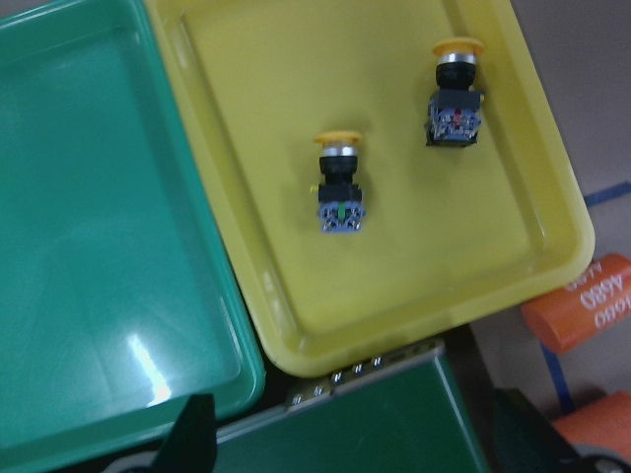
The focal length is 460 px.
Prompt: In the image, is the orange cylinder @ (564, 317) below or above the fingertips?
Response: The orange cylinder @ (564, 317) appears above the fingertips in the image.

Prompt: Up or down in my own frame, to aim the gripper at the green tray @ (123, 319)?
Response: It's down.

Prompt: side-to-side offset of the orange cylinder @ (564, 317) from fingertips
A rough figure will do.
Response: Just about 17 centimetres to the right.

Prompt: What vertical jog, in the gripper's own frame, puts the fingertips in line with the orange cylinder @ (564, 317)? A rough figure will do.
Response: The gripper should go 2 centimetres down.

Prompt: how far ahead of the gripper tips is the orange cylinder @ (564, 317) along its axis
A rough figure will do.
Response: Close to 17 centimetres.

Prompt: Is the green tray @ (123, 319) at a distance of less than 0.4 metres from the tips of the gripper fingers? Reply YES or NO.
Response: YES

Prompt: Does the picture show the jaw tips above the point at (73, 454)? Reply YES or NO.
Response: YES.

